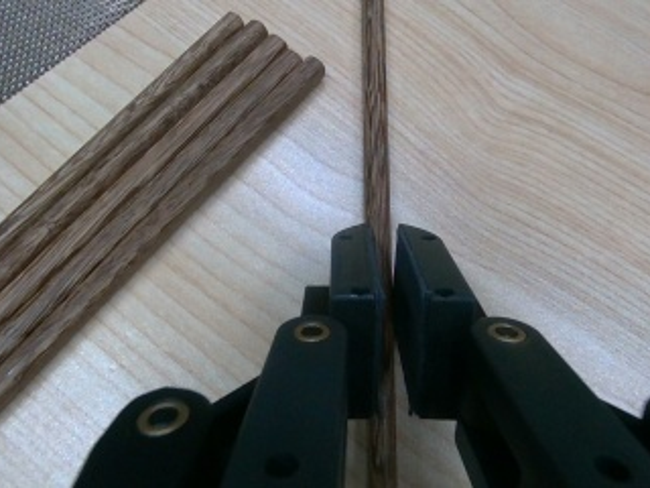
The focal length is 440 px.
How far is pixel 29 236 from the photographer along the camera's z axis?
109mm

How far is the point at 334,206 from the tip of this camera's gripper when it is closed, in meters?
0.021

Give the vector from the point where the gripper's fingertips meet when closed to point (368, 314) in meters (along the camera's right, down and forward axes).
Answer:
(-0.005, 0.006, -0.036)

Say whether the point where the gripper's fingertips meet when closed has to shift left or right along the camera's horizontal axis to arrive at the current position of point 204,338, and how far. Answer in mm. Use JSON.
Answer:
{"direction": "left", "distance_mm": 41}

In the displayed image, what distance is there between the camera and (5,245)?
0.356 ft

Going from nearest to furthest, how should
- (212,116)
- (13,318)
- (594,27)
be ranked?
1. (13,318)
2. (212,116)
3. (594,27)

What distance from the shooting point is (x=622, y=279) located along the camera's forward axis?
0.116m

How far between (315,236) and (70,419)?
0.232 feet

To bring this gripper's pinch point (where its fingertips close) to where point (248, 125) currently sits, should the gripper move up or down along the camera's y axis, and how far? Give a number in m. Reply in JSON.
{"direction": "up", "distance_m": 0.039}

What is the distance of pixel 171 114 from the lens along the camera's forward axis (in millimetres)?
122

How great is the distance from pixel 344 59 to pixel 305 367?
0.350 feet

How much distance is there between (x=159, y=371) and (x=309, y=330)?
50 mm

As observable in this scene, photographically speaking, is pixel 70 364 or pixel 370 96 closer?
pixel 70 364

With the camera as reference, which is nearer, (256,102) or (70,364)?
(70,364)

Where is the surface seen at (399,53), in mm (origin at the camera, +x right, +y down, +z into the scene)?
(24, -61, 141)

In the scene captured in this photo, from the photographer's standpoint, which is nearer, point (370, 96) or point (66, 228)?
point (66, 228)

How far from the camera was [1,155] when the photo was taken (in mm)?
123

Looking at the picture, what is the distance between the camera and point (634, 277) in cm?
11.6

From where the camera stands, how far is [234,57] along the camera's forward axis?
0.130m

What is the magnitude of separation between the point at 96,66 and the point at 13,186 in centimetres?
4.4

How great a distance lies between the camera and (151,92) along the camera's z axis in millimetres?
124

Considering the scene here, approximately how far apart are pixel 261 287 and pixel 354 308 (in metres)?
0.042

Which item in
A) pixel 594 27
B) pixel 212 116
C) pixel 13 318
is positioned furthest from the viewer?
pixel 594 27

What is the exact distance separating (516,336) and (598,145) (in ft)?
0.301

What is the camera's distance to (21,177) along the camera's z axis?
0.121 meters

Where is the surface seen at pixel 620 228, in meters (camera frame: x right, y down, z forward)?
(0.083, -0.004, 0.121)

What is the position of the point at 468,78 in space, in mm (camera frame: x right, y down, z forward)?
(46, -53, 138)
